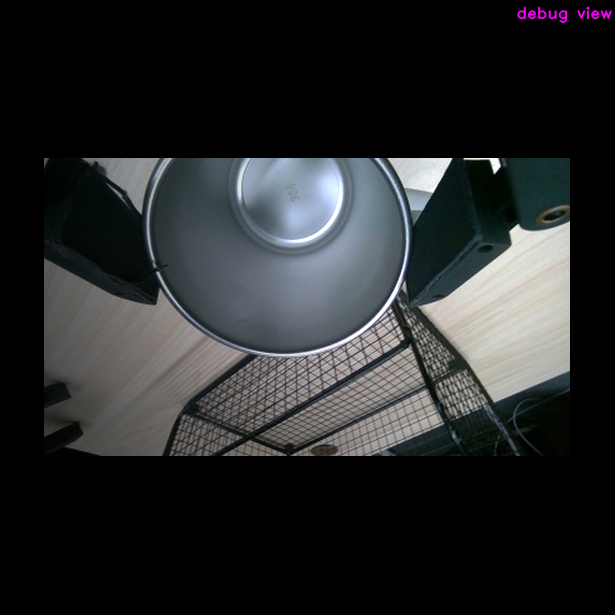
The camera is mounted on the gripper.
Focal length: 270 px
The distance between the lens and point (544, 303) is 0.28 metres.
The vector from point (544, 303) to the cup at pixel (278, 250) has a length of 0.30 metres.
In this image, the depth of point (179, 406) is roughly 0.37 metres.
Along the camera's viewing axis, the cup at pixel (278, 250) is 0.12 metres out.
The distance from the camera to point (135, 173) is 0.19 metres.
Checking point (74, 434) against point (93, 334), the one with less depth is point (93, 334).
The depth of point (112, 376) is 0.32 metres.
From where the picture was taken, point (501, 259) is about 0.24 metres away.
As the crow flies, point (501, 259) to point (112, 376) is 0.44 metres.
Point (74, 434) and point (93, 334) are 0.20 metres apart.
